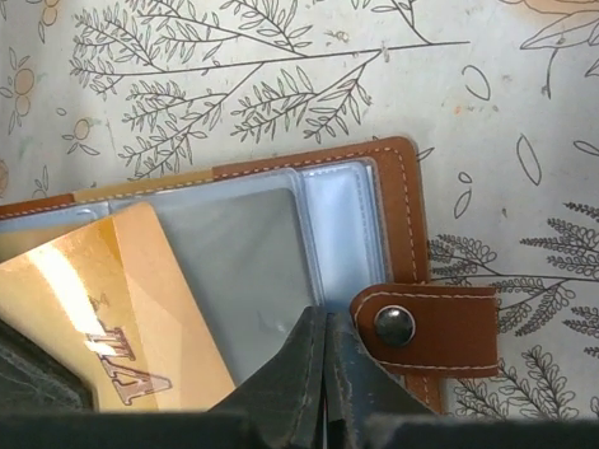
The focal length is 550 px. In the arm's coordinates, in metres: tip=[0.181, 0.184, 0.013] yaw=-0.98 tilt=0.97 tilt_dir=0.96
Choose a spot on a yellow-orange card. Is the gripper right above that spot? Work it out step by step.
Yellow-orange card: pixel (89, 294)
Spot straight below the gripper: (345, 318)
Error right in the image ≈ -0.056 m
Error up in the image ≈ 0.008 m
Image right, in the arm's axes = (cos(yaw), sin(yaw)) = (cos(-0.98), sin(-0.98)) = (0.557, -0.830)
Image up, in the arm's axes = (-sin(yaw), cos(yaw)) = (0.830, 0.557)
Move = error right * image right + error up * image up = -0.056 * (0.557, -0.830) + 0.008 * (0.830, 0.557) = (-0.025, 0.051) m
Goal = tip + move = (0.181, 0.184) + (-0.025, 0.051) = (0.156, 0.235) m
Length of the move = sqrt((-0.025)^2 + 0.051^2) = 0.057 m
Lined up (within 0.02 m)? 0.057 >= 0.02, so no
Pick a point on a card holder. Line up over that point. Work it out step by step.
Card holder: pixel (449, 345)
Spot straight below the gripper: (345, 318)
Error right in the image ≈ 0.035 m
Error up in the image ≈ -0.003 m
Image right, in the arm's axes = (cos(yaw), sin(yaw)) = (cos(-0.98), sin(-0.98)) = (0.557, -0.830)
Image up, in the arm's axes = (-sin(yaw), cos(yaw)) = (0.830, 0.557)
Move = error right * image right + error up * image up = 0.035 * (0.557, -0.830) + (-0.003) * (0.830, 0.557) = (0.017, -0.031) m
Goal = tip + move = (0.181, 0.184) + (0.017, -0.031) = (0.198, 0.153) m
Length of the move = sqrt(0.017^2 + (-0.031)^2) = 0.035 m
Lined up before moving (within 0.02 m)? 0.035 >= 0.02, so no
